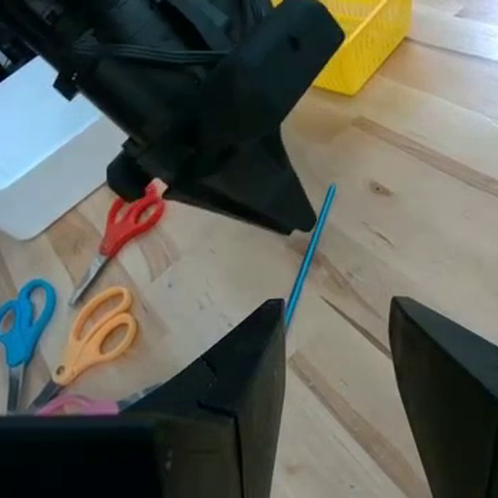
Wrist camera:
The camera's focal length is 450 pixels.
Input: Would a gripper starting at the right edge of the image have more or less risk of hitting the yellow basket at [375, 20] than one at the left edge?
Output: more
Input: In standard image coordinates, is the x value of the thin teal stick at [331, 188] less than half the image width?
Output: no
